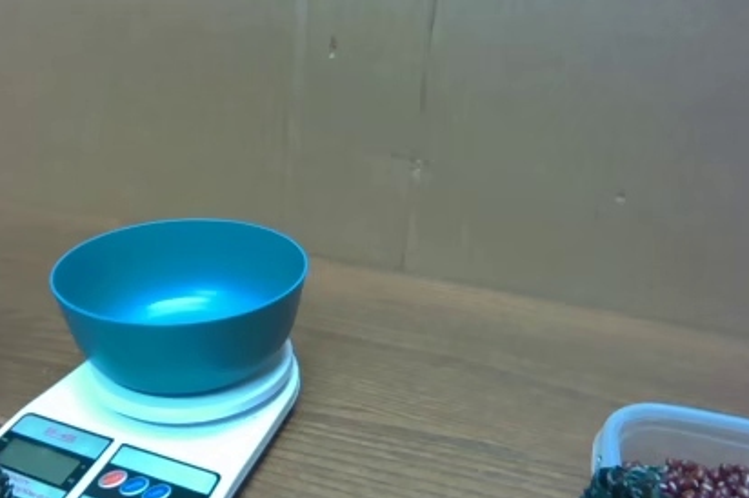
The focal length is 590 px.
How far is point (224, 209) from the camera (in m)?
0.718
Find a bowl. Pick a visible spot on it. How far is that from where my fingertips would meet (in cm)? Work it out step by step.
Where the fingertips would meet: pixel (297, 497), depth ≈ 9.5 cm
Bowl: pixel (177, 289), depth ≈ 47.5 cm
Forward = object depth - fingertip depth = 47.5 - 9.5 = 38.0 cm
Right of the fingertips ≈ -9.8 cm
Down from the fingertips ≈ -2.8 cm
Total distance = √(forward² + right² + down²) = √(38.0² + (-9.8)² + (-2.8)²) = 39.3 cm
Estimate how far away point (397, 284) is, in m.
0.623
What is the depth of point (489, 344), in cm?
51.4
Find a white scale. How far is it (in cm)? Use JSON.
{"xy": [128, 462], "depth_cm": 34.1}
